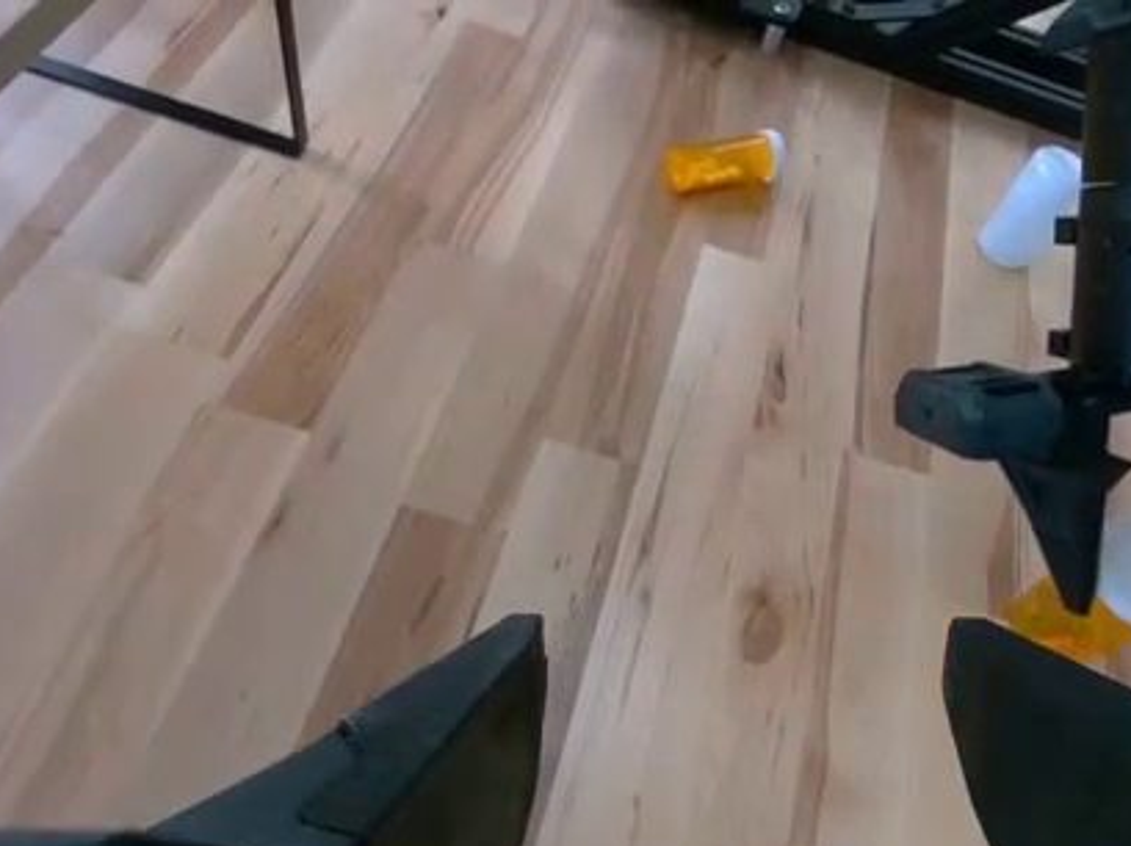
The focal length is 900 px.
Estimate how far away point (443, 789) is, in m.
0.07
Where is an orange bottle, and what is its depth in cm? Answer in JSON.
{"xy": [742, 161], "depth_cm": 48.3}
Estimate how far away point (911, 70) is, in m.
0.58
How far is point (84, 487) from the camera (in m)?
0.33
